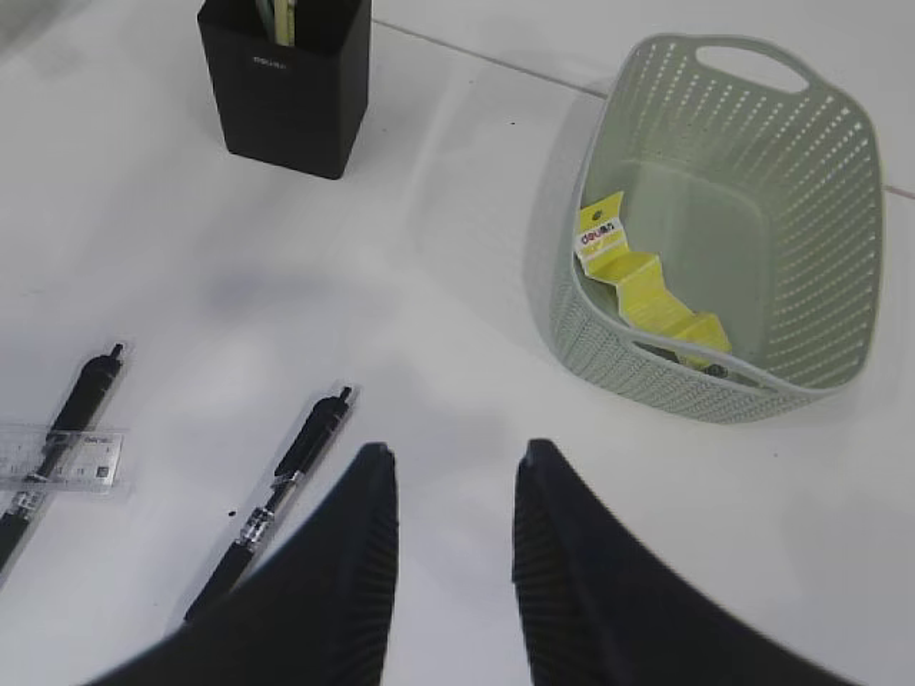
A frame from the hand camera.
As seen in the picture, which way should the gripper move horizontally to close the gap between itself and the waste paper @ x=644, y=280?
right
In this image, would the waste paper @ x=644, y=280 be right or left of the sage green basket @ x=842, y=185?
left
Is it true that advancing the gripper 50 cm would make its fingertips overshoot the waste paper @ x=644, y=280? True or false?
true
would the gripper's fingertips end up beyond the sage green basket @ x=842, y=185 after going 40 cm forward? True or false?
true
